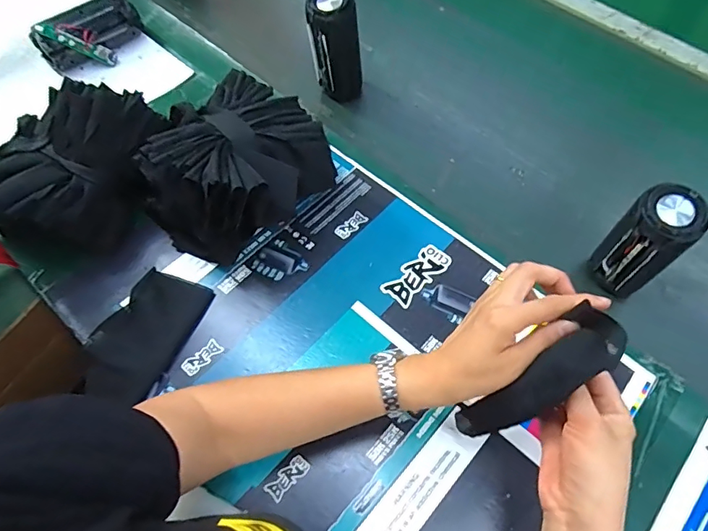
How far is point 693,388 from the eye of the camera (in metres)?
0.465

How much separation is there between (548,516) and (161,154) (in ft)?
1.538

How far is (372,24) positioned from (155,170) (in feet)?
1.560

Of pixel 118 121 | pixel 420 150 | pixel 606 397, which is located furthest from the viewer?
pixel 420 150

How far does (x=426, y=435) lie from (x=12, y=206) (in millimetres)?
469

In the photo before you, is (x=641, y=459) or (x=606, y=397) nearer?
(x=606, y=397)

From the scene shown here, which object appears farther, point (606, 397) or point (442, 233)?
point (442, 233)

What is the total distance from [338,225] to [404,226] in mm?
81

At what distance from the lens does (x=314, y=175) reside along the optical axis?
51.5 centimetres

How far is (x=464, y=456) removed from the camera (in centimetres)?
43.8

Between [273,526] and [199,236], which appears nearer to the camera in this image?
[273,526]

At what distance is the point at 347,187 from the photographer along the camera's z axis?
23.46 inches

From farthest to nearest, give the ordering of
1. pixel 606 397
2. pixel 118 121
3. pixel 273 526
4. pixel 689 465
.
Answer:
pixel 118 121 → pixel 689 465 → pixel 606 397 → pixel 273 526

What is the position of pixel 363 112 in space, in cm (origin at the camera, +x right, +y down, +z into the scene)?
(1.4, -22.3, 68.2)

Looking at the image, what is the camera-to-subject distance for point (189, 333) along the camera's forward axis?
51.0 cm

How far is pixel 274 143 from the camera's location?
502mm

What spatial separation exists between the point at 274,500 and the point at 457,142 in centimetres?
49.7

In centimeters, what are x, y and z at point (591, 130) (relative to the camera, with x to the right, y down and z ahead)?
(33.6, -19.0, 64.1)

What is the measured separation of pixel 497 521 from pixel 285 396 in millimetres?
220

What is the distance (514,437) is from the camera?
1.449ft

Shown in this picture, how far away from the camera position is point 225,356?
1.636ft

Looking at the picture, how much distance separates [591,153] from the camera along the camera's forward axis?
625 mm

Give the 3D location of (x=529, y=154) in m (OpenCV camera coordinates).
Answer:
(0.244, -0.154, 0.636)
